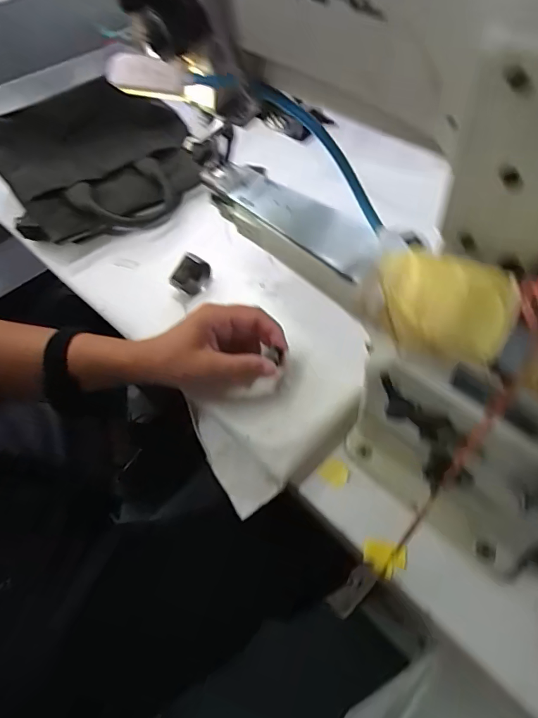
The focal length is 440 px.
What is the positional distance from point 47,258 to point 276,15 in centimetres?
49.8

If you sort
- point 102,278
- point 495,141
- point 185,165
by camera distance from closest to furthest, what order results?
point 495,141, point 102,278, point 185,165

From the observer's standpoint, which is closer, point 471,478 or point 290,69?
point 290,69

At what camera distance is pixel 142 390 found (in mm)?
1357

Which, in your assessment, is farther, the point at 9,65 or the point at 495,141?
the point at 9,65

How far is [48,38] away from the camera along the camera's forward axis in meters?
1.20

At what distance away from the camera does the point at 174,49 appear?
0.29m

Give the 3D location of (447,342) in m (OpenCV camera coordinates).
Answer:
(0.064, -0.006, 0.158)

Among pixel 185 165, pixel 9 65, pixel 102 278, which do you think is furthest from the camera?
pixel 9 65

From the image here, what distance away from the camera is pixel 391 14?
0.557 feet

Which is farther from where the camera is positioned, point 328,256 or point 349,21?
point 328,256

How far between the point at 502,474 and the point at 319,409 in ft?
0.57

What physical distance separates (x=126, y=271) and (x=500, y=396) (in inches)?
18.66

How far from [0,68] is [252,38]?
4.375 ft

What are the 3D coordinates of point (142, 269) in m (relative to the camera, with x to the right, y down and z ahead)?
(-0.162, -0.117, 0.573)

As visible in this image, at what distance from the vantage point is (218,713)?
0.70 meters

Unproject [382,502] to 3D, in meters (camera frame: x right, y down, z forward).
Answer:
(0.100, 0.124, 0.394)

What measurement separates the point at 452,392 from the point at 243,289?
31.7cm

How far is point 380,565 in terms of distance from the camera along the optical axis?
0.37 meters

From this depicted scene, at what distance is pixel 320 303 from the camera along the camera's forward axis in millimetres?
503

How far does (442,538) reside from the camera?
0.37 meters

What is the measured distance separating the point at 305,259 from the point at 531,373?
19.8cm

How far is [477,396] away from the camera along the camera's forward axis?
259mm
